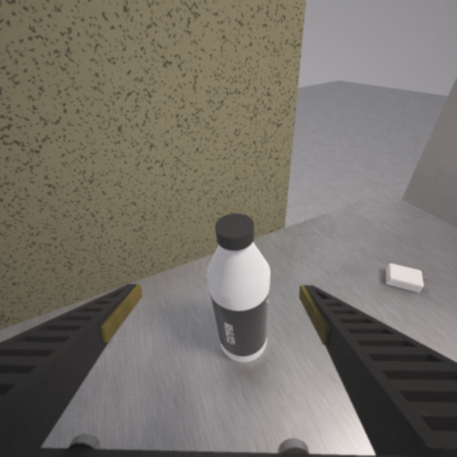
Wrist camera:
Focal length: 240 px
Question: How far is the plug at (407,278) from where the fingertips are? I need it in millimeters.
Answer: The gap between the jaw tips and the plug at (407,278) is about 317 millimeters.

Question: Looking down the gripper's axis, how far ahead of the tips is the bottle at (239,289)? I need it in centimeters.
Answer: For the fingertips to be even with the bottle at (239,289), the arm must advance 6 centimeters.

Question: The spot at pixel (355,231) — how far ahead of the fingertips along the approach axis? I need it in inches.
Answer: The fingertips would draw even with the spot at pixel (355,231) after a forward move of 12 inches.

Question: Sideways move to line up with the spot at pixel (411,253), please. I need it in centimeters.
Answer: Seen from the wrist camera, the spot at pixel (411,253) is offset from the fingertips by 29 centimeters right.

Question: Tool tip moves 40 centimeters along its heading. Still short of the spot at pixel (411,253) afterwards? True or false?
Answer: False.

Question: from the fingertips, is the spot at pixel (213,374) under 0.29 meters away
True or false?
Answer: True.

